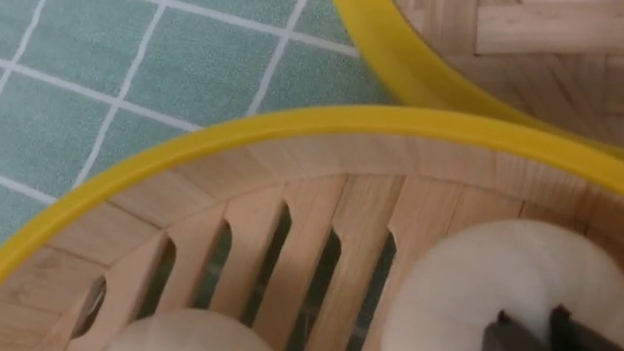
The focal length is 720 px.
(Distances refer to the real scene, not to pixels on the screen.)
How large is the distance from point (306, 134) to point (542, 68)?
2.73 inches

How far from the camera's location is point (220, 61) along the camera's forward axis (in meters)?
0.243

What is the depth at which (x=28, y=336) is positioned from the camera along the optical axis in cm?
18.2

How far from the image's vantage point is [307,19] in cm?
24.0

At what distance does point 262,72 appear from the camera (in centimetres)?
23.8

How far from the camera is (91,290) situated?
0.190m

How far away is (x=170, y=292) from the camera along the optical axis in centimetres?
18.9

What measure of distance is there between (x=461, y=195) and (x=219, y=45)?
10.7cm

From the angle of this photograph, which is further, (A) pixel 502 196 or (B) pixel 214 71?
(B) pixel 214 71

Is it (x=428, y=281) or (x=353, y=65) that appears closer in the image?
(x=428, y=281)

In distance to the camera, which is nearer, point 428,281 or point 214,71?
point 428,281

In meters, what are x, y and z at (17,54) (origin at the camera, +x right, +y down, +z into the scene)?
(-0.111, -0.046, 0.268)

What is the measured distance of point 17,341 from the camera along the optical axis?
180 mm

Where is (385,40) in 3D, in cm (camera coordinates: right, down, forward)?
(2.1, -3.8, 20.9)

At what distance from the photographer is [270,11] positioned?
244 mm

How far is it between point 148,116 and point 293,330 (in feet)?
0.329

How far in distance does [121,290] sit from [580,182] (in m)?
0.115

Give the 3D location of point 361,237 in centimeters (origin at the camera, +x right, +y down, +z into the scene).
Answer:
(1.2, 1.6, 18.3)

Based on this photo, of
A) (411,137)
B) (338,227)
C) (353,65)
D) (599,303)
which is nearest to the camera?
(599,303)

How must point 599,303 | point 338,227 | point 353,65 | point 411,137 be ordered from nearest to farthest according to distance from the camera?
point 599,303
point 411,137
point 338,227
point 353,65

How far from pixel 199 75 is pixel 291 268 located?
8.9 cm

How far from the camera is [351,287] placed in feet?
0.593

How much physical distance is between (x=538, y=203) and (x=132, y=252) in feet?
0.334
